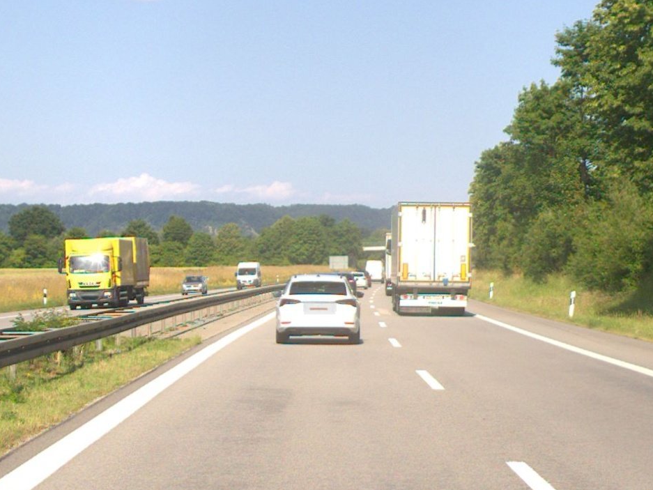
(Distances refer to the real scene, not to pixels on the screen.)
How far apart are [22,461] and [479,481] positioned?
12.0 feet

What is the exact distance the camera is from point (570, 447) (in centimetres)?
2048

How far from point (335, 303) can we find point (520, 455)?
28593 mm

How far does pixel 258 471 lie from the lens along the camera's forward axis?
17892 millimetres

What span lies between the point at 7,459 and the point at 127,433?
3.08 meters

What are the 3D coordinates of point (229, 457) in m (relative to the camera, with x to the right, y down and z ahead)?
(-0.77, 1.68, 18.93)

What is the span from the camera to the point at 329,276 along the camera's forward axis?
4817cm

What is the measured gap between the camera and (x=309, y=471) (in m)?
17.9

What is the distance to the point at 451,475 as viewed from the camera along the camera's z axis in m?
17.6

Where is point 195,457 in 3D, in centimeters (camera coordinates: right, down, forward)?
(-104, 167, 1888)

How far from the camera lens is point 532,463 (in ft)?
61.6

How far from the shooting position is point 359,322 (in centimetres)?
4779

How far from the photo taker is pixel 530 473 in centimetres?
1790

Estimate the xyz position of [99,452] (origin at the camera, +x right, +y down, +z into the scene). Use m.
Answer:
(-1.85, 1.68, 19.47)

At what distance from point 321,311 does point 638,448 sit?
27.5m

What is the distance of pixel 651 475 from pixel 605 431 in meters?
4.89

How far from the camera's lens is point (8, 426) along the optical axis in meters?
21.5

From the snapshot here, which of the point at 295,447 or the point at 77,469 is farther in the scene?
the point at 295,447

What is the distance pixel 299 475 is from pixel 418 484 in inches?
39.9
